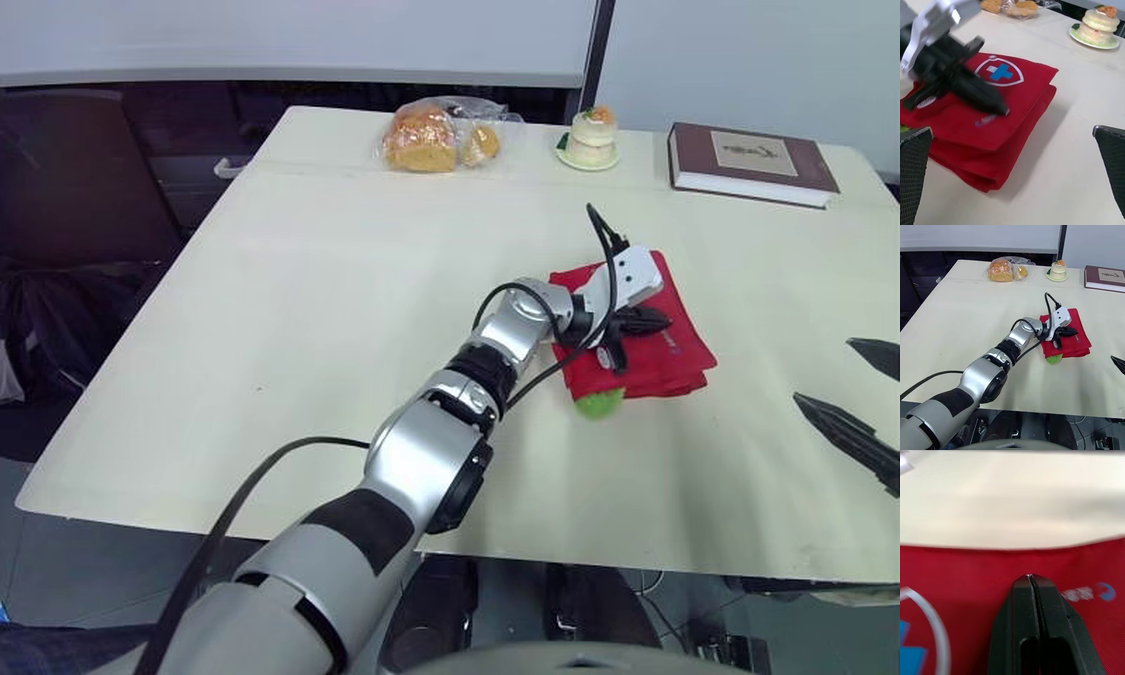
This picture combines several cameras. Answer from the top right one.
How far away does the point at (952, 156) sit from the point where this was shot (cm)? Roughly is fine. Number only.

24

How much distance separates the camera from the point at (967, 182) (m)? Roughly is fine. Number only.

0.24

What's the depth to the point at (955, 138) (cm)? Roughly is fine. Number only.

23

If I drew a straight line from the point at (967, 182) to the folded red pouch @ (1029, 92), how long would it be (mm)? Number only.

123

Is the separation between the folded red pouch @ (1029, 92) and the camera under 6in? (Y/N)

N

